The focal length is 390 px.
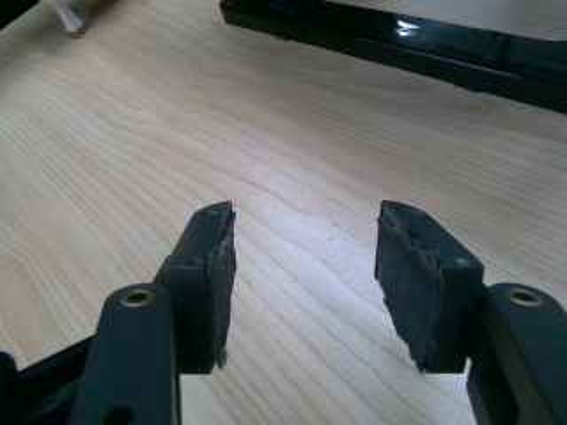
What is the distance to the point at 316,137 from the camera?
8.10 inches

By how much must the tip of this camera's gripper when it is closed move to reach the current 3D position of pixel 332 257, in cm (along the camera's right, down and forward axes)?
(1.4, 1.3, 5.4)

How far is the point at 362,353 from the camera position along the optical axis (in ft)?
0.466

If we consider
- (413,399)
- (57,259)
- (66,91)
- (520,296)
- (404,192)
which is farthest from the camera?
(66,91)

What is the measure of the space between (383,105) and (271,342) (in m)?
0.133

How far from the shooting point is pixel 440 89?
199mm

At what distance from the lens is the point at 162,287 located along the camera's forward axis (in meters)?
0.072

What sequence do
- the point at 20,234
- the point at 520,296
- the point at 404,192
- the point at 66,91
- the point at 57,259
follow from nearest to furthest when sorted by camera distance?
the point at 520,296, the point at 404,192, the point at 57,259, the point at 20,234, the point at 66,91

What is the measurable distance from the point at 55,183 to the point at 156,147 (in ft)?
0.245

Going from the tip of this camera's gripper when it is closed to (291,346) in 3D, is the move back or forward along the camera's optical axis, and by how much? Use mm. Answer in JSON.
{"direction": "forward", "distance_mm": 38}

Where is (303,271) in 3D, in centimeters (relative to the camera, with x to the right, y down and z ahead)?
(0.9, 2.5, 16.6)

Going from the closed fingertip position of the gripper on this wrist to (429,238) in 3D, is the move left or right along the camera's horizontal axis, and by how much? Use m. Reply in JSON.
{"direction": "right", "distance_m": 0.024}

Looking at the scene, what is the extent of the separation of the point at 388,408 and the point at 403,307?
0.204 ft

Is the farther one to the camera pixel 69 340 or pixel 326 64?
pixel 326 64

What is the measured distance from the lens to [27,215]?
0.240 m

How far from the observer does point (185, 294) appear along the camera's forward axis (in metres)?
0.072

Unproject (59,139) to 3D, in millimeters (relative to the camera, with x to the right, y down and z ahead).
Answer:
(-164, -54, 277)

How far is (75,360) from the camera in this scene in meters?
0.066

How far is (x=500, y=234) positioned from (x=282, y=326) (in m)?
0.093

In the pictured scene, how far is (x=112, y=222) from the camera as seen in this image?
215 mm

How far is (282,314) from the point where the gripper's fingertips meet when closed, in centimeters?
5.9

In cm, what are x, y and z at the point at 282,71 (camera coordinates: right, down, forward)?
(-0.1, -8.9, 24.4)

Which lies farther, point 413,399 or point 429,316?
point 413,399

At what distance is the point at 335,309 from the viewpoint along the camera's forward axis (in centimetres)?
15.4

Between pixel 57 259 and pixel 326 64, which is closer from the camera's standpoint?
pixel 57 259

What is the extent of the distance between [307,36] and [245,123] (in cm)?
7.4

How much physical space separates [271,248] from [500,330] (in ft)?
0.397
